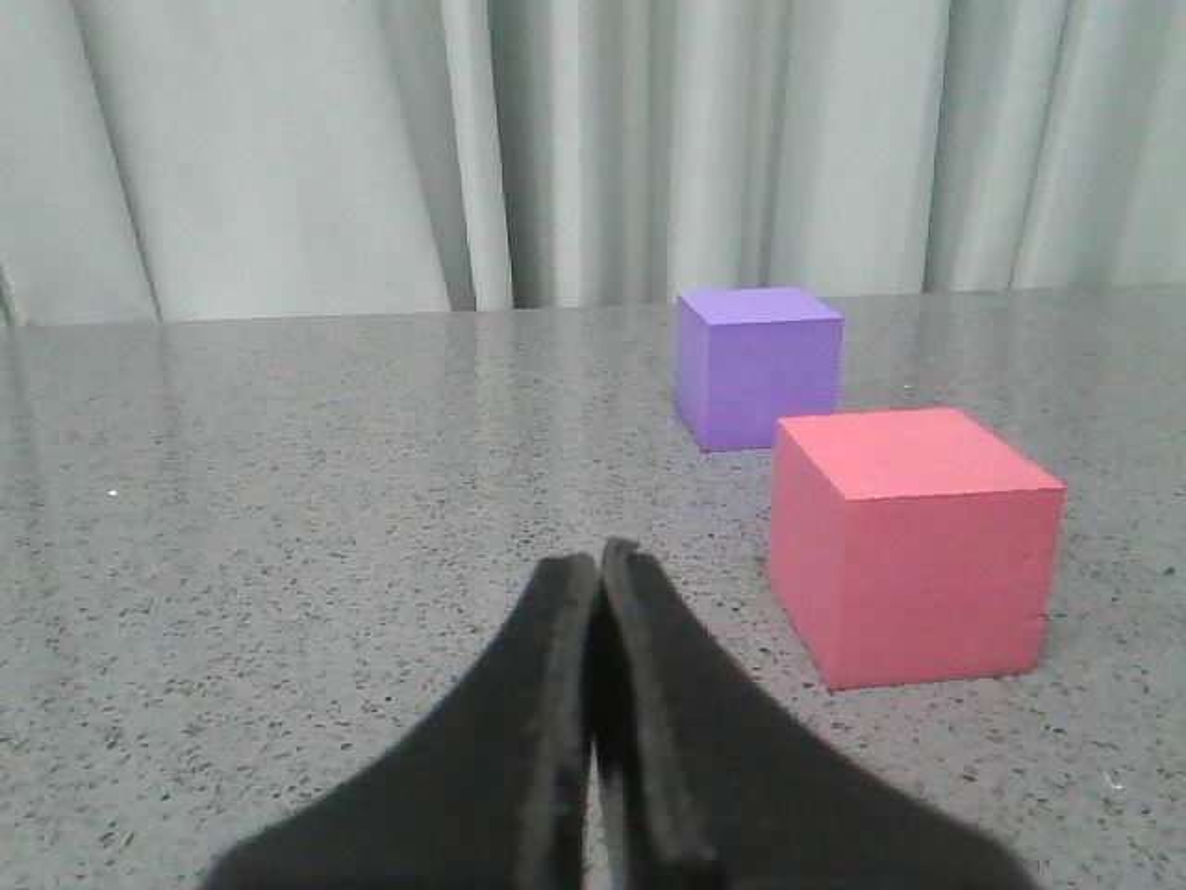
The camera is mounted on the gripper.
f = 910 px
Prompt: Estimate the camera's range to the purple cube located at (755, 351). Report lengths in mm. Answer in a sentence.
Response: Relative to the camera, the purple cube located at (755, 351) sits at a depth of 394 millimeters.

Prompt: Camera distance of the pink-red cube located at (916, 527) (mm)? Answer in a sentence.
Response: In this image, the depth of the pink-red cube located at (916, 527) is roughly 237 millimeters.

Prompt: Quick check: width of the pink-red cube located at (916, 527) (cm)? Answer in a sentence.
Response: The span of the pink-red cube located at (916, 527) from edge to edge is 8.4 centimeters.

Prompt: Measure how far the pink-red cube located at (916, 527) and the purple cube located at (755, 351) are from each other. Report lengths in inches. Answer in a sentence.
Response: distance from the pink-red cube located at (916, 527) to the purple cube located at (755, 351) is roughly 6.6 inches

